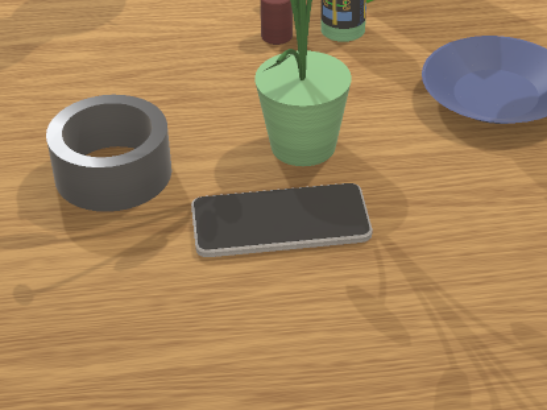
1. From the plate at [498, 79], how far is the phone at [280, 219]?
About 292 mm.
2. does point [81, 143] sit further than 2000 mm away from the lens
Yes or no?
No.
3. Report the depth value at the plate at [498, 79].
About 1094 mm.
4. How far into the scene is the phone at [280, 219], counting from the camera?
About 942 mm.
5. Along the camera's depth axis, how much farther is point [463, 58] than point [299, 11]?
About 173 mm.
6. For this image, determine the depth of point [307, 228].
About 933 mm.
